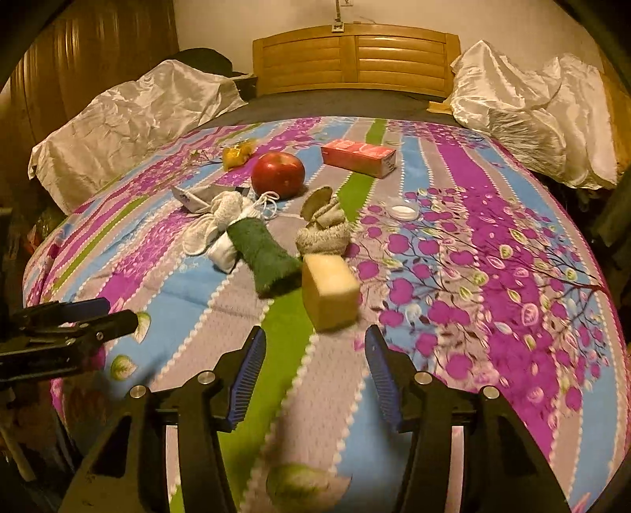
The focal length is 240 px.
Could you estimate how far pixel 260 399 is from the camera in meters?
0.15

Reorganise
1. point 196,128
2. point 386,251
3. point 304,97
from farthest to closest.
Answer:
point 304,97, point 196,128, point 386,251

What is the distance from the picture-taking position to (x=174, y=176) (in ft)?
1.67

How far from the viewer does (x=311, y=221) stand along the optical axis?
0.23 m

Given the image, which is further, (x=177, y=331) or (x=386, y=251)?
(x=386, y=251)

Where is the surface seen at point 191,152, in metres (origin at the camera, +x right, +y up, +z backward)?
(-0.351, 0.333, -0.568)

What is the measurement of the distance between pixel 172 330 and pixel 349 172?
14.08 inches

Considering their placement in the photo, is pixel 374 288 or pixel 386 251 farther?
pixel 386 251

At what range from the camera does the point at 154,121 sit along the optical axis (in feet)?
3.35

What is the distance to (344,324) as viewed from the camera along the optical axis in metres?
0.18

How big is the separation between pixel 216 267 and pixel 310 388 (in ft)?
0.53

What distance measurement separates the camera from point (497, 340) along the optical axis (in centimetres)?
14.9

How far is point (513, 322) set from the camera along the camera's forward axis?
0.16m

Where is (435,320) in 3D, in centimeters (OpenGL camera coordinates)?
(9.6, -4.1, -17.3)

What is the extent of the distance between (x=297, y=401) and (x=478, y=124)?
1.03 m

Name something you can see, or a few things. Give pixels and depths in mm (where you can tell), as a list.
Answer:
- small white lid (401,208): 290 mm
- apple (278,175): 313 mm
- wooden headboard (355,59)
- tan sponge block (329,290): 157 mm

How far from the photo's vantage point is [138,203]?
0.42 m

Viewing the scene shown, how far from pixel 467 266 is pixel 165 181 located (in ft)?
2.08
